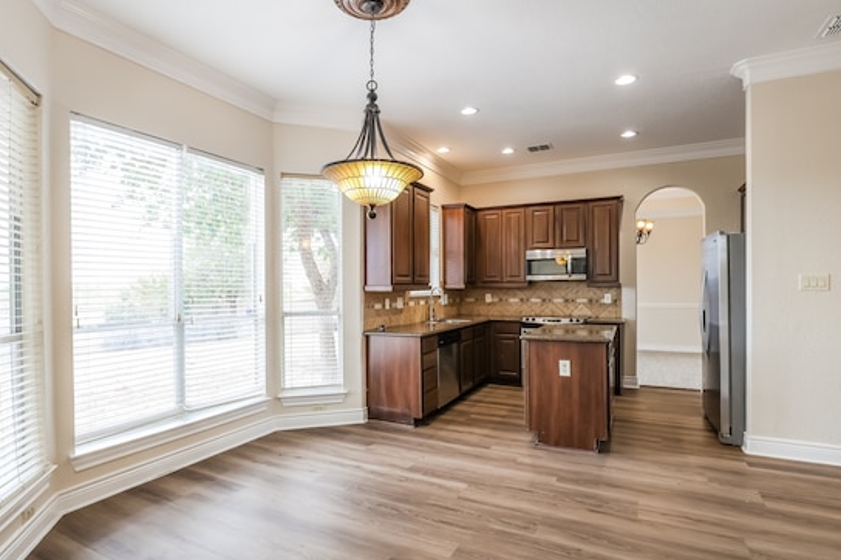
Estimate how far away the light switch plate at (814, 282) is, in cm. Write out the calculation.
Edge pixels: (798, 282), (831, 282)
True size ≈ 24.9 cm
Size in pixels = 831 - 798 = 33 px
Focal length ≈ 450 px
Distance from the camera = focal length × true size / size in pixels = 450 × 24.9 / 33 = 339.5 cm
